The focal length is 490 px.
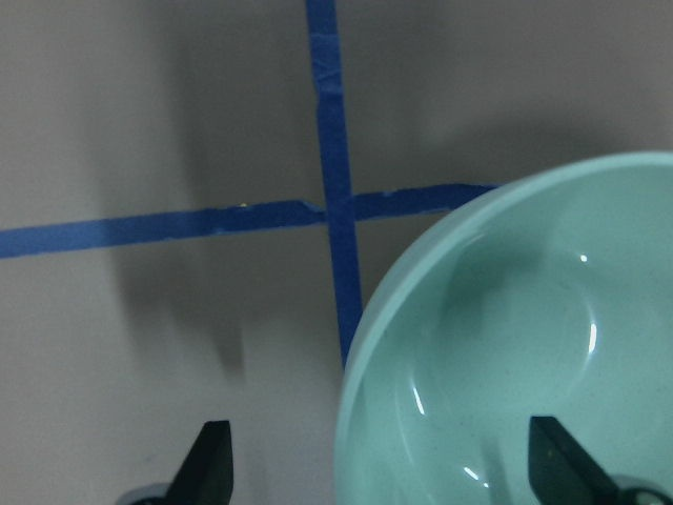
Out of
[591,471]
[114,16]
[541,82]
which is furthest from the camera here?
[541,82]

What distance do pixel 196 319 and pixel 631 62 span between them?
18.5 centimetres

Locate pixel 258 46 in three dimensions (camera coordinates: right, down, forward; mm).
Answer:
(-27, -69, 162)

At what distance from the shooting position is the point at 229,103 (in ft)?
0.54

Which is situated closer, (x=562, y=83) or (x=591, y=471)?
(x=591, y=471)

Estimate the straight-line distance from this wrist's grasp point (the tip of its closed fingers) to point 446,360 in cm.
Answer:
4.1

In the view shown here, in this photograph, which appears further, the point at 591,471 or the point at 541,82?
the point at 541,82

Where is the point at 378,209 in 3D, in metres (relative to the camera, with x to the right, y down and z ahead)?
(0.014, -0.016, 0.178)

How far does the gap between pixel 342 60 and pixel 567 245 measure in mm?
102

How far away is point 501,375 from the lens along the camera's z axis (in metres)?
0.19

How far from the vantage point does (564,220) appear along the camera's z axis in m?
0.17

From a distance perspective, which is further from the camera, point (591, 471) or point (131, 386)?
point (131, 386)

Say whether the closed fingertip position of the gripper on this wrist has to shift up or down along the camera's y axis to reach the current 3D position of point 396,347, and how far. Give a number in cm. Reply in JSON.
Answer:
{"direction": "up", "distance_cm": 2.4}

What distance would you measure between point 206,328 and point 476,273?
102 mm

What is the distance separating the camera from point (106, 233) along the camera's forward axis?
0.554 ft

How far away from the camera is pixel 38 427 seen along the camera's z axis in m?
0.18

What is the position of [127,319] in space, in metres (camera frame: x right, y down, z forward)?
(-0.076, 0.023, 0.176)

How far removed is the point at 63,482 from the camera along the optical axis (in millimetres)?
187

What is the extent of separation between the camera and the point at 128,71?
0.16 m

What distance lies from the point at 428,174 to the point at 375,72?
1.58 inches

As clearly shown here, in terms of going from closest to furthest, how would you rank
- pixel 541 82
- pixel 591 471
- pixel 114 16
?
pixel 591 471 → pixel 114 16 → pixel 541 82

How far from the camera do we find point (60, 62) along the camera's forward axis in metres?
0.16

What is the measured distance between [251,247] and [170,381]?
6.0 centimetres

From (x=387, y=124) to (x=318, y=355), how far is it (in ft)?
0.29

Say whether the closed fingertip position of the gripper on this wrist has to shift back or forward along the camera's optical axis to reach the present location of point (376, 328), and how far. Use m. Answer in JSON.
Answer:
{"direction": "back", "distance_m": 0.033}

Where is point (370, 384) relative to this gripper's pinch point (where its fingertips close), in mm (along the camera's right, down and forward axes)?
(-2, -14, 3)

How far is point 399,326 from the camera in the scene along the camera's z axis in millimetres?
175
